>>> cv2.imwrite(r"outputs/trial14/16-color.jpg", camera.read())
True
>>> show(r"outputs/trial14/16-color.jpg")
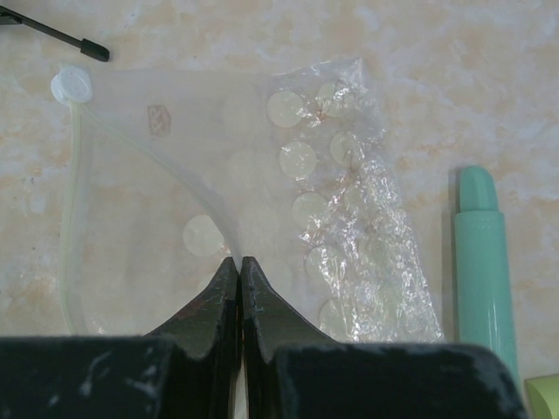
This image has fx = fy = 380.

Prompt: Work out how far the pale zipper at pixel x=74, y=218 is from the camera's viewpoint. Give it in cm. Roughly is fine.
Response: Approx. 28 cm.

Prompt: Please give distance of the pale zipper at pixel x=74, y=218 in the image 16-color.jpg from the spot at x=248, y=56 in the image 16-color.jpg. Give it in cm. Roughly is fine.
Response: Approx. 19 cm.

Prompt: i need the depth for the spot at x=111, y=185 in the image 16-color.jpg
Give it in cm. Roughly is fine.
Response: Approx. 29 cm.

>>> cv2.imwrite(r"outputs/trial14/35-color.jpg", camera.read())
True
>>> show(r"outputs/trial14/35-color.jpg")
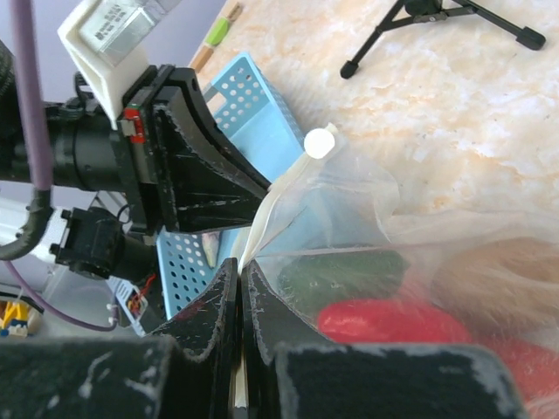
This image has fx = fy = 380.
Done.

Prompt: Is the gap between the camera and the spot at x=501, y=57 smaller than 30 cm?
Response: No.

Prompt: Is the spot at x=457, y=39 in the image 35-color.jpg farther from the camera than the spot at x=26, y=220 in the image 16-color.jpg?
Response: Yes.

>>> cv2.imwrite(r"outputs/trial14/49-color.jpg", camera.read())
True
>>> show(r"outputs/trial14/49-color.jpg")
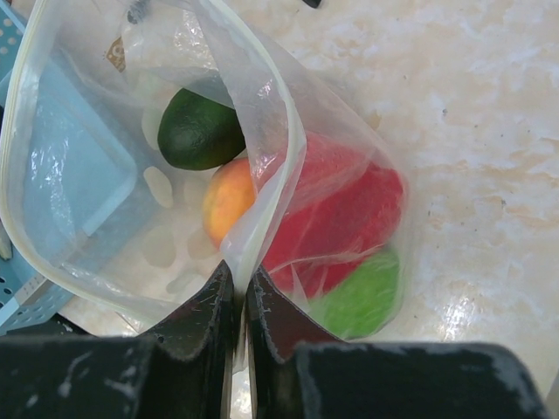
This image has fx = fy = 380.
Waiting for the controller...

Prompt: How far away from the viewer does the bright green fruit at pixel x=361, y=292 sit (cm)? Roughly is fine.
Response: Approx. 30 cm.

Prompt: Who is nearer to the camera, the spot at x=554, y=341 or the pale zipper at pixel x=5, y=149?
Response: The pale zipper at pixel x=5, y=149.

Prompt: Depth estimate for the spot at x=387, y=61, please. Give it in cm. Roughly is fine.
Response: Approx. 33 cm.

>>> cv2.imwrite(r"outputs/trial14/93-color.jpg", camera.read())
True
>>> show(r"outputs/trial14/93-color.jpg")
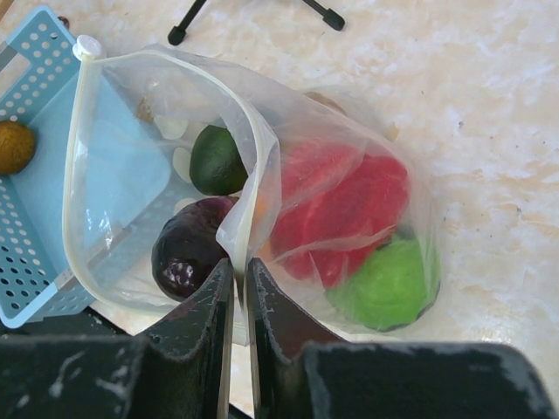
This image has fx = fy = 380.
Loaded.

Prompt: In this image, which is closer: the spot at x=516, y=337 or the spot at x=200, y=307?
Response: The spot at x=200, y=307.

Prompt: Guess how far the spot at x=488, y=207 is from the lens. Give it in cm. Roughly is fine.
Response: Approx. 31 cm.

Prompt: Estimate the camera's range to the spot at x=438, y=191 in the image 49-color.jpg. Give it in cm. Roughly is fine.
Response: Approx. 31 cm.

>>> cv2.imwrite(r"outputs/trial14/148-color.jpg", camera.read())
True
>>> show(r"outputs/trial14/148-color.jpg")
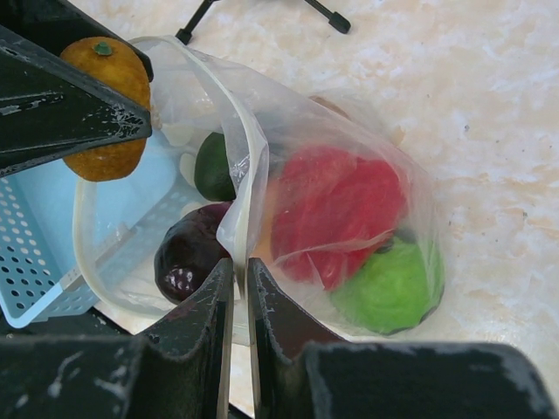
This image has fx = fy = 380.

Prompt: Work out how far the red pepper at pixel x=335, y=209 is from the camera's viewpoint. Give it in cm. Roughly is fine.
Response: Approx. 22 cm.

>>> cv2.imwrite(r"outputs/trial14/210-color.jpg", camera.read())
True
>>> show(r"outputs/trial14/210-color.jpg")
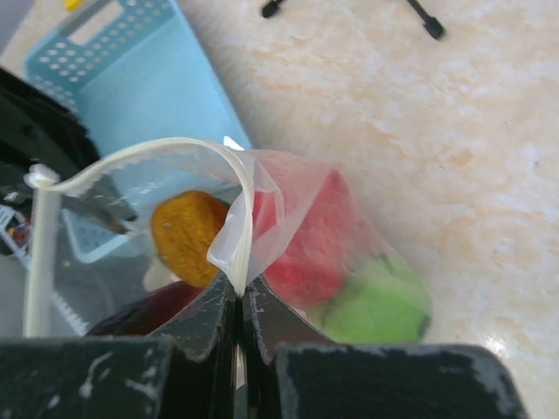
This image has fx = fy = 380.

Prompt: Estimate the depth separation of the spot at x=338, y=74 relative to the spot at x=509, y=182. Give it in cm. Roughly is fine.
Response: Approx. 7 cm.

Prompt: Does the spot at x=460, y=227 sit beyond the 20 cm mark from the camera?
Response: Yes.

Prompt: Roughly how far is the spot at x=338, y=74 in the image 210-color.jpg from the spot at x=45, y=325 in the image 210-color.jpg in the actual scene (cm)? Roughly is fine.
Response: Approx. 35 cm.

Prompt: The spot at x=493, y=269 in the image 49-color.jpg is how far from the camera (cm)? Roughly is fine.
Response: Approx. 29 cm.

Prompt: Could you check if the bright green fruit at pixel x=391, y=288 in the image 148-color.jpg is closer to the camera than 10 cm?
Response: No.

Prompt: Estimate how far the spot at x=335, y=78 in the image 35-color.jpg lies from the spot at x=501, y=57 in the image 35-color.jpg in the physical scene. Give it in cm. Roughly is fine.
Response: Approx. 18 cm.

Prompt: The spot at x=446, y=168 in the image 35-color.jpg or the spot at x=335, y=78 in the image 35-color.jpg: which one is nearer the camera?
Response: The spot at x=446, y=168 in the image 35-color.jpg.

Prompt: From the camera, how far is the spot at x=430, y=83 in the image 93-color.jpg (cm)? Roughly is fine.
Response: Approx. 35 cm.

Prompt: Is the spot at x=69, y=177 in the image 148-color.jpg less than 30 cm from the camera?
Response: No.

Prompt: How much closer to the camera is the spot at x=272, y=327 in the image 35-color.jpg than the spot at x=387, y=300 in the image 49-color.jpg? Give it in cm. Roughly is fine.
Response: 22 cm.

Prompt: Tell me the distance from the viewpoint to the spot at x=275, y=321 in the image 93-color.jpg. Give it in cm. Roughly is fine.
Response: Approx. 9 cm.

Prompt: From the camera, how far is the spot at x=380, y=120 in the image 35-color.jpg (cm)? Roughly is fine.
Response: Approx. 42 cm.

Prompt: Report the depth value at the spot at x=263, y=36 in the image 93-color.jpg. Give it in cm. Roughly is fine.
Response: Approx. 41 cm.

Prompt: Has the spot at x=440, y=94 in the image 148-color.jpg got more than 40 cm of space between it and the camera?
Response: No.

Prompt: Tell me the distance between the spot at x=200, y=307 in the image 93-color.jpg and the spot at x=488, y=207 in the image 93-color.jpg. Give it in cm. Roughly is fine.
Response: Approx. 29 cm.

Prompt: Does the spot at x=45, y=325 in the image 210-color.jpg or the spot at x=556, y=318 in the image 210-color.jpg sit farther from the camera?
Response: The spot at x=556, y=318 in the image 210-color.jpg.

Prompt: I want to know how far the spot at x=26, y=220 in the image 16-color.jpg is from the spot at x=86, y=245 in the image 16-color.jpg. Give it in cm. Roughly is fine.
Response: Approx. 5 cm.

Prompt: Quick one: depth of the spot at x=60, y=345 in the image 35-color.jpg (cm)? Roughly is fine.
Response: Approx. 3 cm.

